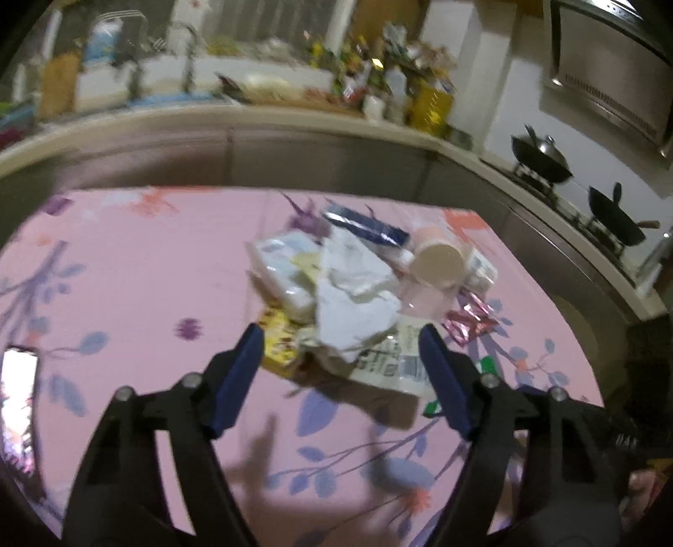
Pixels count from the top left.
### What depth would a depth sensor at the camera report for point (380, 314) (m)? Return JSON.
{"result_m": 0.198}

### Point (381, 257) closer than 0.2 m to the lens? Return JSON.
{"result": false}

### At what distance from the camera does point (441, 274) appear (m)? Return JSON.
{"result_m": 0.362}

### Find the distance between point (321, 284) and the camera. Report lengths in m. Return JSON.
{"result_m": 0.203}

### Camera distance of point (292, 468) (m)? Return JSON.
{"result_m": 0.156}

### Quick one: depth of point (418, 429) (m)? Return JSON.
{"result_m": 0.205}

